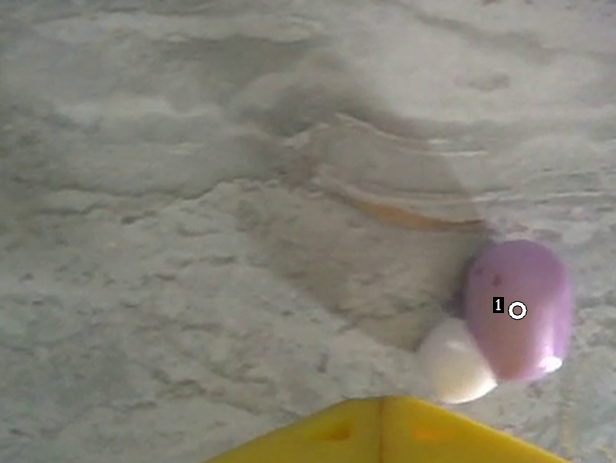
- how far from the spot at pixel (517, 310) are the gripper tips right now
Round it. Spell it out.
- One inch
